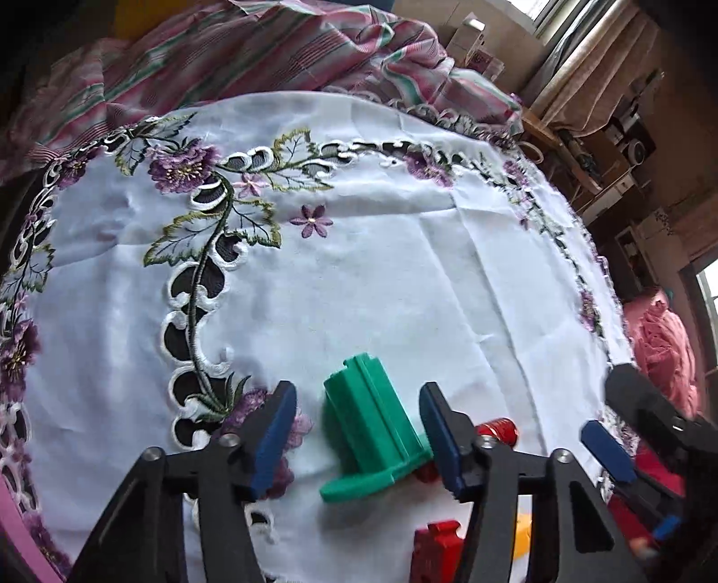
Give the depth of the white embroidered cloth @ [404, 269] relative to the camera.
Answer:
20 cm, roughly.
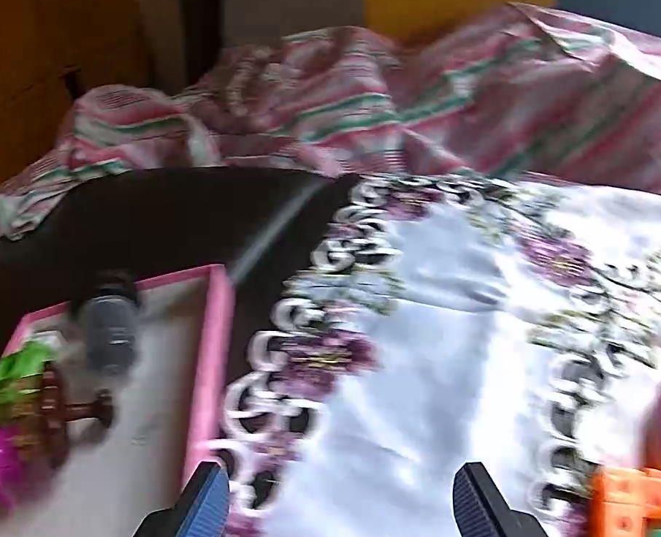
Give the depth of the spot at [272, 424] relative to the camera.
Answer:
24 cm, roughly.
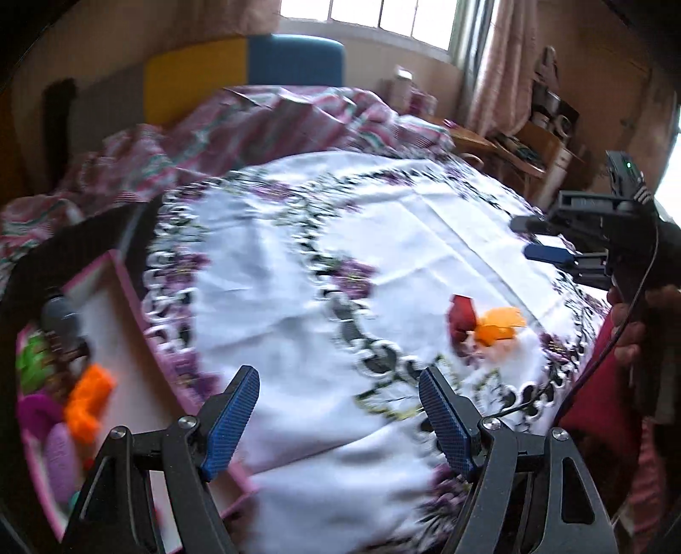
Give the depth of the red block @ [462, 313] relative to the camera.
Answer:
23 cm, roughly.
